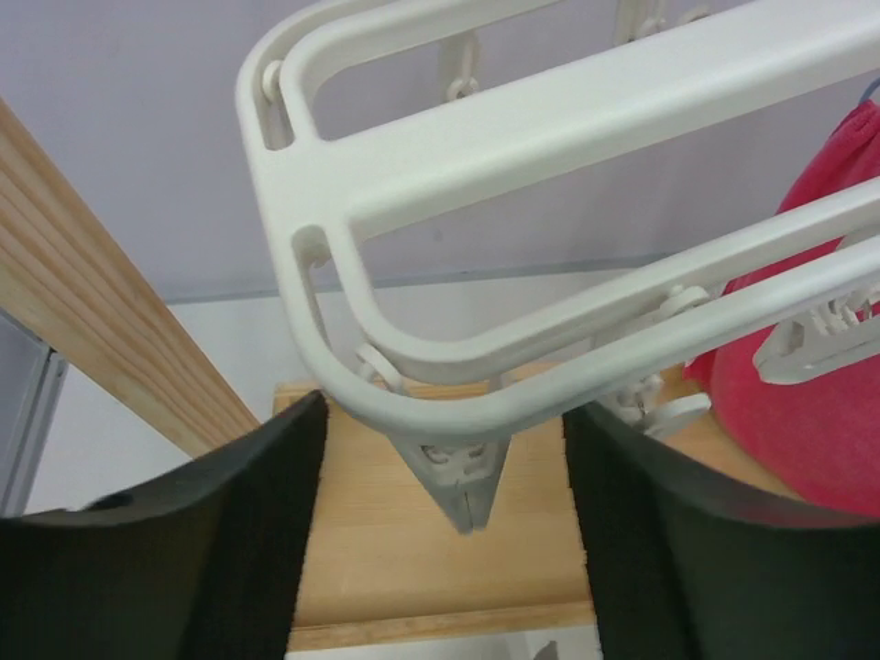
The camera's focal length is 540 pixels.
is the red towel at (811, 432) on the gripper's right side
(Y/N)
Y
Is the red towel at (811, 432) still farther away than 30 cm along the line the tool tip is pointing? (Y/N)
N
